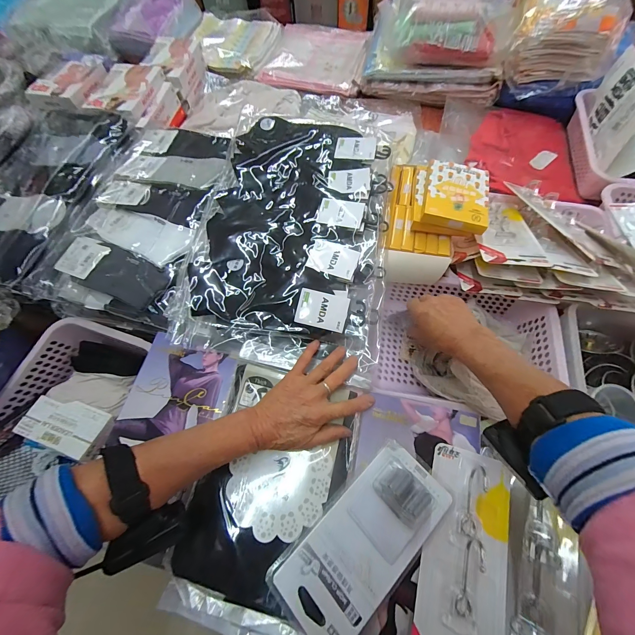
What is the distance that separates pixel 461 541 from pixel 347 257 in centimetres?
37.3

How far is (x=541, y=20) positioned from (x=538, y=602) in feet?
3.442

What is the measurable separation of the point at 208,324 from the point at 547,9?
0.981 metres

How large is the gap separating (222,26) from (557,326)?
1.337 metres

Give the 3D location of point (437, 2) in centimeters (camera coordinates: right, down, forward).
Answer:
(28.6, -75.5, 66.9)

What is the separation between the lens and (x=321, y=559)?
0.296 meters

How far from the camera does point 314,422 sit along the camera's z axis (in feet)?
1.105

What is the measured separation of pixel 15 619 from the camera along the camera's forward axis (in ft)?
0.576

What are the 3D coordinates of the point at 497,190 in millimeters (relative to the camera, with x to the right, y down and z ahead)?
(409, -288, 636)

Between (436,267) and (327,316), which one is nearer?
(327,316)

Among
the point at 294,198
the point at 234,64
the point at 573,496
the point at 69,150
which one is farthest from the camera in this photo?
the point at 234,64

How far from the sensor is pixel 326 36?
35.24 inches

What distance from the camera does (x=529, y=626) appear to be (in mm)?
283

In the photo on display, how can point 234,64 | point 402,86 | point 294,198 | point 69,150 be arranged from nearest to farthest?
point 294,198 → point 69,150 → point 402,86 → point 234,64

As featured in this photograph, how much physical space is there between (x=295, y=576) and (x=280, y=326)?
0.916 feet

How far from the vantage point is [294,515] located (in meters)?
0.324

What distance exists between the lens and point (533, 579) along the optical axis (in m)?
0.300

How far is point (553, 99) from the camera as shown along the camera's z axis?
0.714 m

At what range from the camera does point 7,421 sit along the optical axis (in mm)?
446

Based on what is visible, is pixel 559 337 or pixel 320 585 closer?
pixel 320 585

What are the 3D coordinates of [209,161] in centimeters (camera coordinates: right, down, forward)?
(-21.1, -30.7, 54.8)

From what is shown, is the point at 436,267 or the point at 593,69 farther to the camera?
the point at 593,69

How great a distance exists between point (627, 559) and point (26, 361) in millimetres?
731
